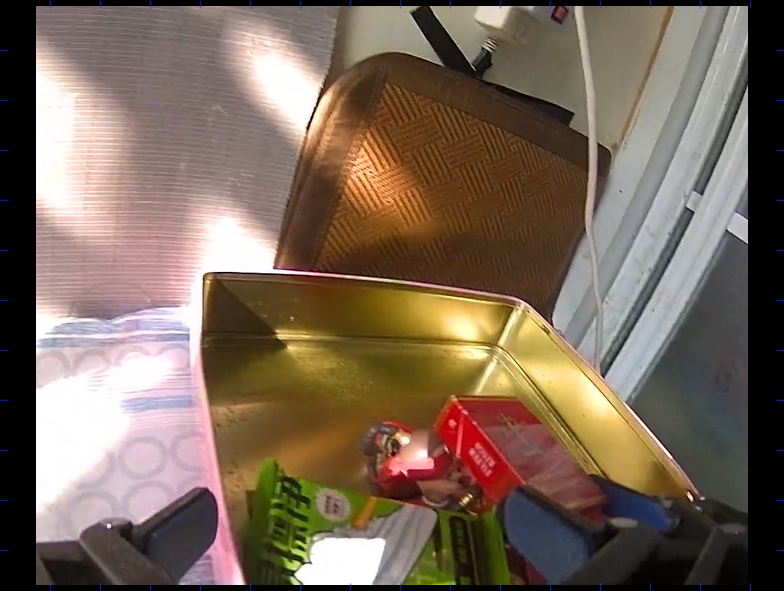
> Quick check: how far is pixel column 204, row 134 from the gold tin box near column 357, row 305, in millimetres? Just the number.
192
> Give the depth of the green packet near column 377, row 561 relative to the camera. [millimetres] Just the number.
200
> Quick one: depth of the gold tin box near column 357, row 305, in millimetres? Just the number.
431
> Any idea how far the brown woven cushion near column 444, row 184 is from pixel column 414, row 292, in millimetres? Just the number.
99
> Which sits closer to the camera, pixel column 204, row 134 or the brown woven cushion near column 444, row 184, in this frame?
pixel column 204, row 134
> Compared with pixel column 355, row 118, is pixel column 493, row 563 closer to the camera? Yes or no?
Yes
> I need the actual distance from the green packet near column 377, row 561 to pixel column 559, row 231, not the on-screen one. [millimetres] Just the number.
436
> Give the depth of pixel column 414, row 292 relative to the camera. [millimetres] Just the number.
444
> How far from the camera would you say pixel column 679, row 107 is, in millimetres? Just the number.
502
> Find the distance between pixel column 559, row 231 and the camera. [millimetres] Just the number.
540
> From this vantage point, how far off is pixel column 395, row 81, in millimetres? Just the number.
357
